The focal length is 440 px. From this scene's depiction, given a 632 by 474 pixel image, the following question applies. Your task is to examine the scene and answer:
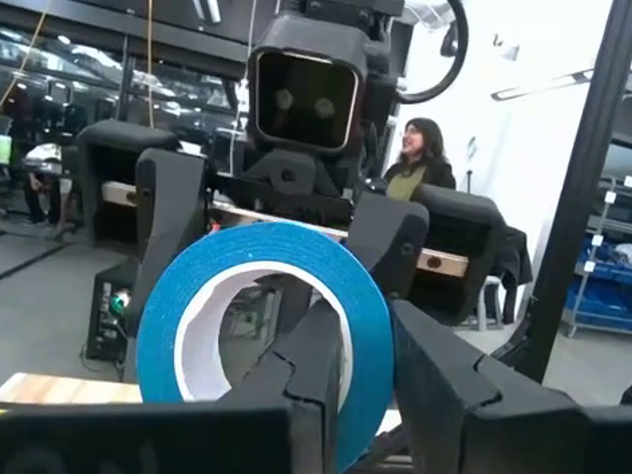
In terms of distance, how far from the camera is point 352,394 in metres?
0.09

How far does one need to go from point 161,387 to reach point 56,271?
4.18 meters

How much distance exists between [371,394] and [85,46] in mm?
5010

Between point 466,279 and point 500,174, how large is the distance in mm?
4288

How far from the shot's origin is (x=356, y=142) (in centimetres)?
19.6

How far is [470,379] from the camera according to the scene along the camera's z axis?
6.5 cm

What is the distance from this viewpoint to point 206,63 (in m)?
4.29

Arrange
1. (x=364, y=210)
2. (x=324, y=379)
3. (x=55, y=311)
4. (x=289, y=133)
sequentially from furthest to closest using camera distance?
(x=55, y=311), (x=289, y=133), (x=364, y=210), (x=324, y=379)

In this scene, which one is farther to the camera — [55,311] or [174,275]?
[55,311]

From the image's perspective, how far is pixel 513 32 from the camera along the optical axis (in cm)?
413.1

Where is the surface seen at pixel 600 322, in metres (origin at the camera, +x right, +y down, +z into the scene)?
(3.096, 0.925, 4.568)

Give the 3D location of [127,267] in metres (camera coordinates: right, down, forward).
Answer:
(-1.071, 0.173, 2.499)

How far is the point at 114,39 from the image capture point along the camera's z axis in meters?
4.21

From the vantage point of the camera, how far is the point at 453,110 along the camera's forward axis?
4.49m

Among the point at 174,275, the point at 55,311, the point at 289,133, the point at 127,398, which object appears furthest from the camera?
the point at 55,311

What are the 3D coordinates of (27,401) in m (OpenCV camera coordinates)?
(-0.425, 0.242, 0.643)

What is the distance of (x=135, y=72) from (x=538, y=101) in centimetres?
380.3

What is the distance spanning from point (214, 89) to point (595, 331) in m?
4.89

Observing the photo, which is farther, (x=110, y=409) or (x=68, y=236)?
(x=68, y=236)

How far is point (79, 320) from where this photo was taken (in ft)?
9.35

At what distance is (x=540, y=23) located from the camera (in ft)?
12.95

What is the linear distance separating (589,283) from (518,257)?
2349 mm
